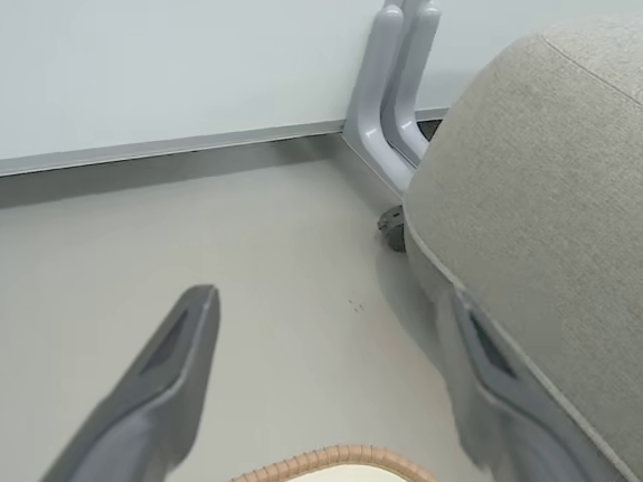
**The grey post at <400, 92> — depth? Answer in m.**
0.768 m

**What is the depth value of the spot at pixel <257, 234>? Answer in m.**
0.667 m

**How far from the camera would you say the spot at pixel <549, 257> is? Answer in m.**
0.433 m

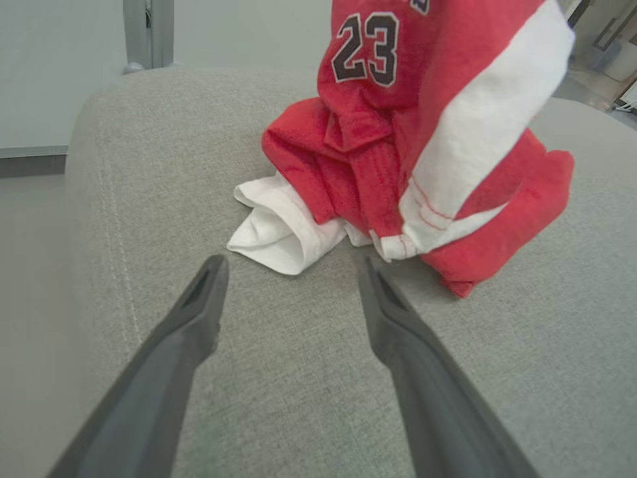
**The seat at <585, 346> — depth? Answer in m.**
0.218 m

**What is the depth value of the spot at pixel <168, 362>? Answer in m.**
0.066 m

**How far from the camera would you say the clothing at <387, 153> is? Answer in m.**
0.174 m

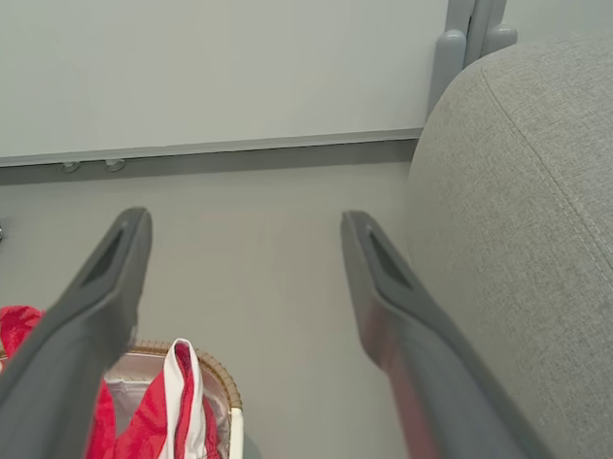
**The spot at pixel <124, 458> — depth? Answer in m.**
0.383 m

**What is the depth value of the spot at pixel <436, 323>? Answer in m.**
0.083 m

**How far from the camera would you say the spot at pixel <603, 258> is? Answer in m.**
0.271 m

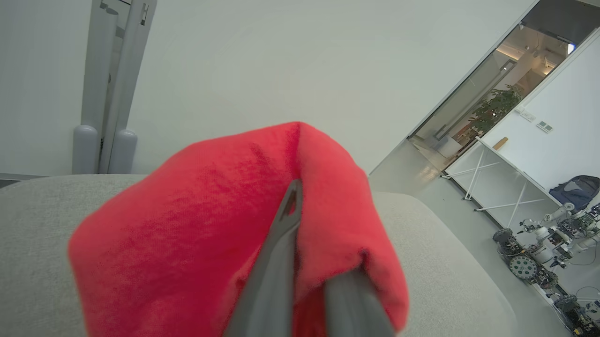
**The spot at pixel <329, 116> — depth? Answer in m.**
0.726 m

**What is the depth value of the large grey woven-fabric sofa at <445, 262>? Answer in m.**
0.572 m

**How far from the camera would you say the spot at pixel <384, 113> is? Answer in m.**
0.822 m

